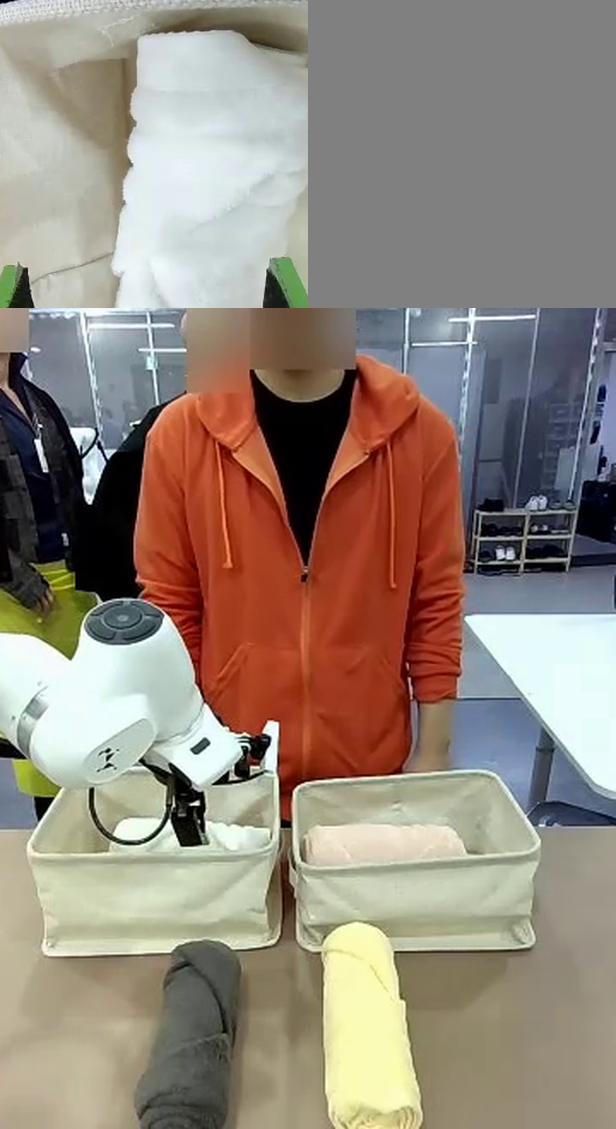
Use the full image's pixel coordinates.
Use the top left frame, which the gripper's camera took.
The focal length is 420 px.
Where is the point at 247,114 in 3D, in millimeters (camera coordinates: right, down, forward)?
(34, -14, 149)

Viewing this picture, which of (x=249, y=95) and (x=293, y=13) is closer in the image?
(x=293, y=13)

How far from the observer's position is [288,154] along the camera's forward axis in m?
0.153

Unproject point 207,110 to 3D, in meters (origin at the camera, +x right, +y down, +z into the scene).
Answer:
(0.019, -0.016, 0.151)

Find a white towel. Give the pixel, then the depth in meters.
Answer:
(213, 207), 0.164 meters

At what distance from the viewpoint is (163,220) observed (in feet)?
0.562

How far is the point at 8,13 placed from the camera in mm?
109

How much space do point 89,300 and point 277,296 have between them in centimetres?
15.4

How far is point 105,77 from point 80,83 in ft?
0.061

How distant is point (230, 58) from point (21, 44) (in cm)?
7.9

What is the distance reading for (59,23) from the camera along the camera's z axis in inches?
4.44

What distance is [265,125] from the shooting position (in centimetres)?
15.0

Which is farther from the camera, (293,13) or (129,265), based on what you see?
(129,265)

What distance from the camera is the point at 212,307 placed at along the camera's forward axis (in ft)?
0.597

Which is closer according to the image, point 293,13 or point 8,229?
point 293,13

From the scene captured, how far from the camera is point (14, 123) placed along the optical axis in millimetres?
179

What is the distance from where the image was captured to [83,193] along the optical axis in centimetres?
22.5

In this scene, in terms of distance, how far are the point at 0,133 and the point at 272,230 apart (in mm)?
124
